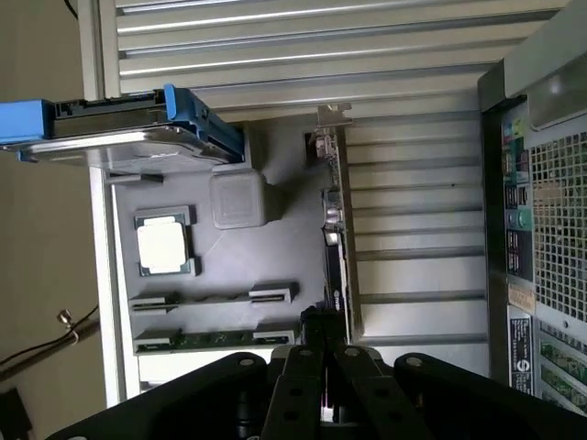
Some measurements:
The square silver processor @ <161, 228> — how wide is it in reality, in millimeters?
Approximately 46 millimeters.

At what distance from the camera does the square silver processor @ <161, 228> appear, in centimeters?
It's roughly 31.9 centimeters from the lens.

